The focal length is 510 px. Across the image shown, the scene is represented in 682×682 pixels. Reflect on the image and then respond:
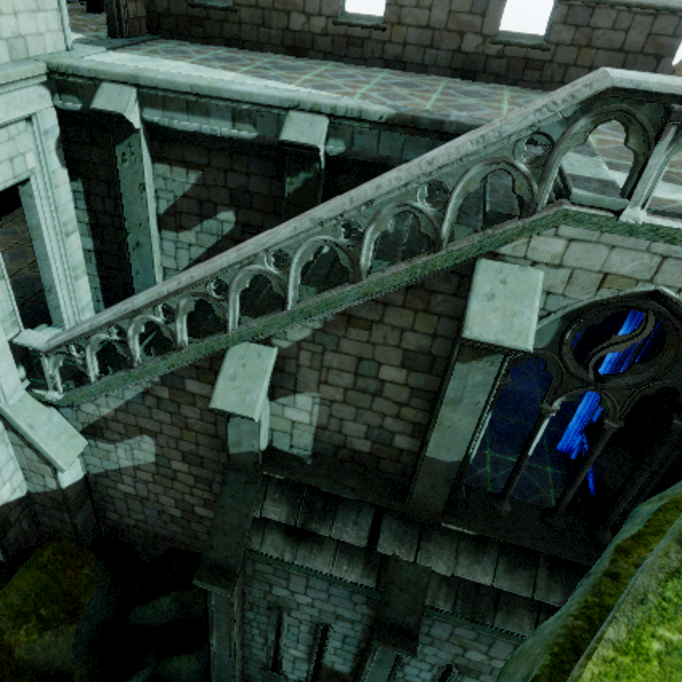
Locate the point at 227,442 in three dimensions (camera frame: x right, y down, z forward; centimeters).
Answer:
(-197, 169, 871)

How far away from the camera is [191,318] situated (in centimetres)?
889

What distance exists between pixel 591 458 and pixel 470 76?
7.67 meters

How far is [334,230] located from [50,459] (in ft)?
24.6

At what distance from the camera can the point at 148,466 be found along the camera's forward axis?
10.5 meters

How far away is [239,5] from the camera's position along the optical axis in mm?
10490

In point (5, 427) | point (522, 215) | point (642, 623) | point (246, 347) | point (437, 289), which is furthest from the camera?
point (5, 427)

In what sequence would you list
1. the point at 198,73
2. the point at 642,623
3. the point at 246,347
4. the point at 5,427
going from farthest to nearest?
the point at 5,427
the point at 198,73
the point at 246,347
the point at 642,623

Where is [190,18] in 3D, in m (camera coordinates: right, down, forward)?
(-3.37, -7.17, 10.81)

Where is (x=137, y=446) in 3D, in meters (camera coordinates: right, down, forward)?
(-4.13, 2.10, 10.14)

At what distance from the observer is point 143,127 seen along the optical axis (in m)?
8.62

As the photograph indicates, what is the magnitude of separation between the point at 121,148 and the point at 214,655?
10.6 m

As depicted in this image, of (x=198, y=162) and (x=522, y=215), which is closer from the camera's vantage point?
(x=522, y=215)

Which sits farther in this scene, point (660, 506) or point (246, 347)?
point (246, 347)

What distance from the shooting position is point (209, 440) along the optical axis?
950 centimetres

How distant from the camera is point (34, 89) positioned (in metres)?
8.12

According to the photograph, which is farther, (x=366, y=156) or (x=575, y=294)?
(x=366, y=156)

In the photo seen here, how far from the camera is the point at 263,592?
33.7 feet

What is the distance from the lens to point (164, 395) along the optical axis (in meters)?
9.04

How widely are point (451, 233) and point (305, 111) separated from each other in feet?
10.6

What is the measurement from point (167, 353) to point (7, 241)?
10.8m

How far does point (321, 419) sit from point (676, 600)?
20.0 feet

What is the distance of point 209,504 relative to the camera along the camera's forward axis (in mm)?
10761
